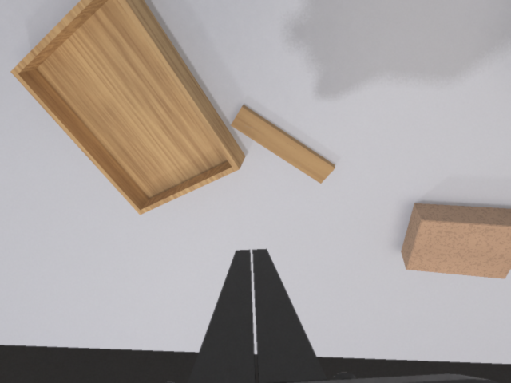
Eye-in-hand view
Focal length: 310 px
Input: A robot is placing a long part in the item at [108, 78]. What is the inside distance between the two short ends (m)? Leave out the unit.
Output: 0.153
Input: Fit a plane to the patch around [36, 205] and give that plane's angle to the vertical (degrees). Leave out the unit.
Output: 90
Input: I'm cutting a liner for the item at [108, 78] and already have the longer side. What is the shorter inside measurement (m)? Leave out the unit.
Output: 0.117
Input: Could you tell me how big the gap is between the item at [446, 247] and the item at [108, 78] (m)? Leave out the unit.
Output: 0.160
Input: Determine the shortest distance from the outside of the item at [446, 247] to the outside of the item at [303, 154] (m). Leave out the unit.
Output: 0.081
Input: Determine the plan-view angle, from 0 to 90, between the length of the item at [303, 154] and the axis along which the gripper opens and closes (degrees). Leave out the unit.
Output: 32
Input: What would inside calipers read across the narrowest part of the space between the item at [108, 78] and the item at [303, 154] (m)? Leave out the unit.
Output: 0.007
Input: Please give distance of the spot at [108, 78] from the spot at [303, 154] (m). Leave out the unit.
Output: 0.180
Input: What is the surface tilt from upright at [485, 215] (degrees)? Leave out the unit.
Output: 0
